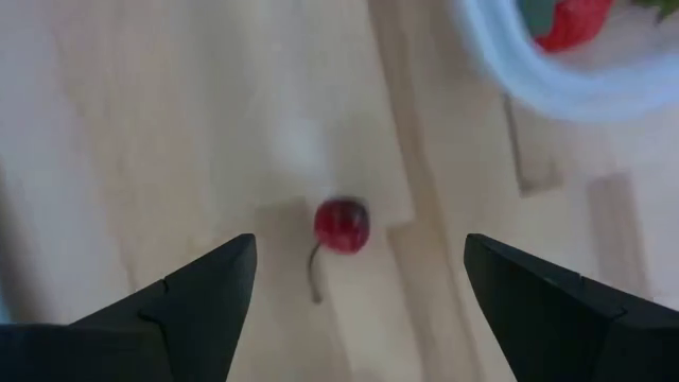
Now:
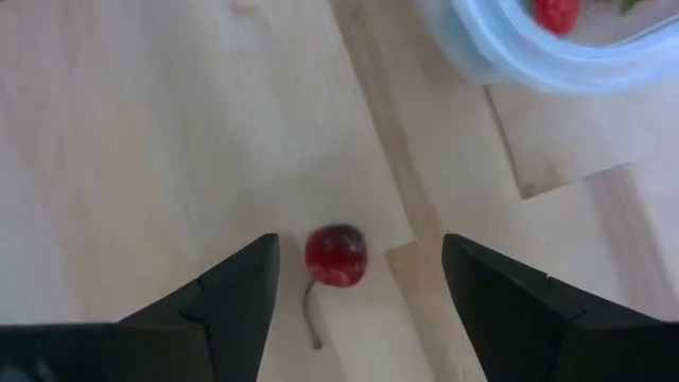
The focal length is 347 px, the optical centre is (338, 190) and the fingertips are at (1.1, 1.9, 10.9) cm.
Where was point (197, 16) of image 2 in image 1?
out of view
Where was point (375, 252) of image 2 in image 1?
[377, 225]
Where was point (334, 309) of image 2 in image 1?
[335, 270]
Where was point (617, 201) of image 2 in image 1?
[611, 205]
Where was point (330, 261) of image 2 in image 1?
[336, 230]
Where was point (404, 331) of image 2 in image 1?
[395, 297]
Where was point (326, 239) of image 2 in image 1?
[334, 210]
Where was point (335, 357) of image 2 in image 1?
[332, 312]
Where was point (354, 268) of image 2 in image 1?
[357, 239]
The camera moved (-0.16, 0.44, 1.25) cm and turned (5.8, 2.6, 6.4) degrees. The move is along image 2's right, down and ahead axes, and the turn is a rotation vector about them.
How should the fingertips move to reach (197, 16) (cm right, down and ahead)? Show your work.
Same point in image 1: out of view, so can't triangulate
Estimated depth ≈ 13.2 cm
Right of the camera = (x - centre x) * depth / focal length = (197 - 338) * 13.2 / 347 = -5.4 cm
Down from the camera = (y - centre y) * depth / focal length = (16 - 190) * 13.2 / 347 = -6.6 cm
From the fingertips = (right, down, depth) - fingertips = (-5.4, -6.6, 13.2) - (1.1, 1.9, 10.9) = (-6.5, -8.5, 2.3) cm
Between the fingers? no
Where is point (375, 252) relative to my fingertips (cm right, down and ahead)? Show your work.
Same point in image 1: (377, 225)
Lens distortion: small
With the camera's turn undone = (377, 225) rotated by (-5.8, -2.6, -6.4) degrees = (367, 257)
Parallax in x = 367 - 375 = -8 px, too small to triangulate
Estimated depth ≈ 13.3 cm
Right of the camera = (x - centre x) * depth / focal length = (375 - 338) * 13.3 / 347 = 1.4 cm
Down from the camera = (y - centre y) * depth / focal length = (252 - 190) * 13.3 / 347 = 2.4 cm
From the fingertips = (right, down, depth) - fingertips = (1.4, 2.4, 13.3) - (1.1, 1.9, 10.9) = (0.3, 0.5, 2.4) cm
Between the fingers? no
